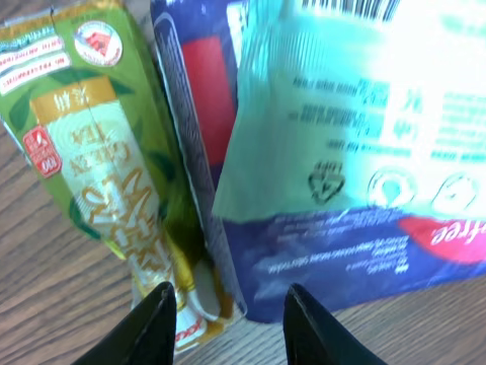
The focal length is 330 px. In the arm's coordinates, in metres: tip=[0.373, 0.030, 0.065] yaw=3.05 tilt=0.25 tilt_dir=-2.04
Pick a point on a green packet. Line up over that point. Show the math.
Green packet: at (62, 70)
Going straight down, the gripper lands at: (215, 222)
Offset right in the image: about -0.051 m
Offset up in the image: about 0.067 m
Image right, in the arm's axes = (cos(yaw), sin(yaw)) = (cos(3.05), sin(3.05)) = (-0.996, 0.091)
Image up, in the arm's axes = (-sin(yaw), cos(yaw)) = (-0.091, -0.996)
Move = offset right * image right + offset up * image up = -0.051 * (-0.996, 0.091) + 0.067 * (-0.091, -0.996) = (0.045, -0.071) m
Target = tip + move = (0.373, 0.030) + (0.045, -0.071) = (0.418, -0.041) m
Length of the move = sqrt(0.045^2 + (-0.071)^2) = 0.084 m
Lined up already (within 0.02 m)? 0.084 >= 0.02, so no
